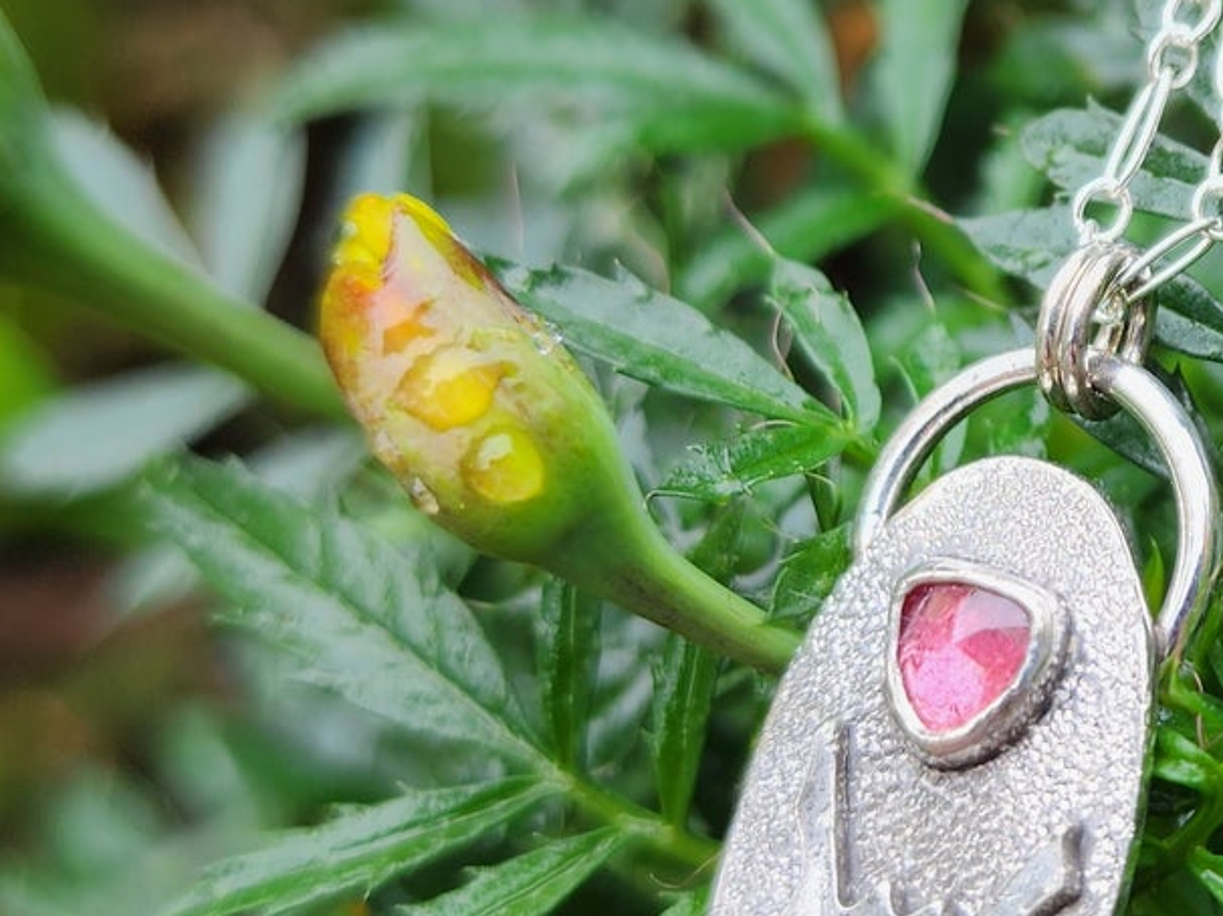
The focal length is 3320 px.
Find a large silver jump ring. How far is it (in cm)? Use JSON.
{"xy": [1104, 394], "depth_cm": 11.6}
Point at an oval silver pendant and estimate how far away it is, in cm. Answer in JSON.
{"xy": [925, 852], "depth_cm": 10.7}
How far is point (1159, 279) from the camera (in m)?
0.12
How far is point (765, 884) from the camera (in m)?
0.11
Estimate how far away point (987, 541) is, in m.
0.11
